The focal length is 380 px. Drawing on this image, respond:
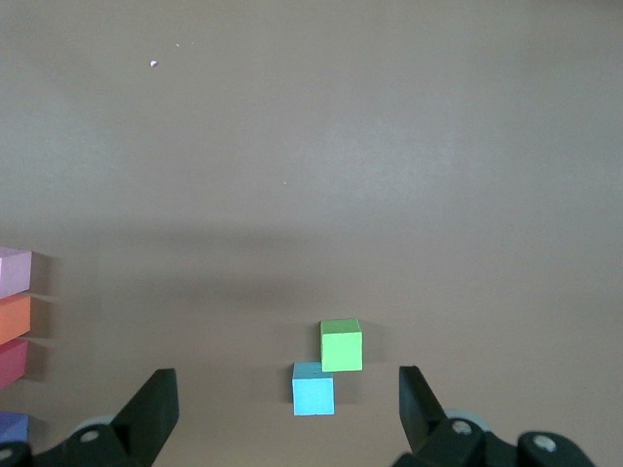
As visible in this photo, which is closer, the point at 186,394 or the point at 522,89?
the point at 522,89

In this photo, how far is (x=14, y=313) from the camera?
574 millimetres

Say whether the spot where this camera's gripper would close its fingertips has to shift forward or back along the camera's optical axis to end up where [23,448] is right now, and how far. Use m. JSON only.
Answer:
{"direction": "back", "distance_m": 0.064}

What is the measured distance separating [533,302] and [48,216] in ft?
2.597

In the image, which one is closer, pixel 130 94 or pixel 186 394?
pixel 130 94

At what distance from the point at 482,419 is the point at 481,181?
39.3 cm

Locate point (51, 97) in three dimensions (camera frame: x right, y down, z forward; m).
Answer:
(-0.403, -0.211, 0.572)

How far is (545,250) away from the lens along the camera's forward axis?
599 millimetres

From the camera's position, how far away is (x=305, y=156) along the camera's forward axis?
0.583 metres

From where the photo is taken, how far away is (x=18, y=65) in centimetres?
56.6

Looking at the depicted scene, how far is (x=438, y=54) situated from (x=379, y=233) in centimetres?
28.6

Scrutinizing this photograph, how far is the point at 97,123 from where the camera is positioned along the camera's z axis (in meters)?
0.576

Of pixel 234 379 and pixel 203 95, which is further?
pixel 234 379

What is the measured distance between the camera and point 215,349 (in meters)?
0.616

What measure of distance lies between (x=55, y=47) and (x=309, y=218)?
46.2cm

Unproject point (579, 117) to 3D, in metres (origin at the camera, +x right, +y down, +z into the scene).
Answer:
(0.411, -0.182, 0.577)

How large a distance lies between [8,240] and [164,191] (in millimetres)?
265

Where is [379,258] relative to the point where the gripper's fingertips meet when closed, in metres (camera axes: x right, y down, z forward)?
(0.115, -0.023, 0.436)

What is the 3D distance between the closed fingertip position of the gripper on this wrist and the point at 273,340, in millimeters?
467

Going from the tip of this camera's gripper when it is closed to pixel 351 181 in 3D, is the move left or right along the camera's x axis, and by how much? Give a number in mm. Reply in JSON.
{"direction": "right", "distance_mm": 70}

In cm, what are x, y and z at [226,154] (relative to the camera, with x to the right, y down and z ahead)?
(-13.5, -12.5, 58.2)

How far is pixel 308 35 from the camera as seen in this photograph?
56.3 centimetres

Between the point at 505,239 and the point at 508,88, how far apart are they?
23.5 centimetres

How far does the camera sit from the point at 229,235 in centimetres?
59.6

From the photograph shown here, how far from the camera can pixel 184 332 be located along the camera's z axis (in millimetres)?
612
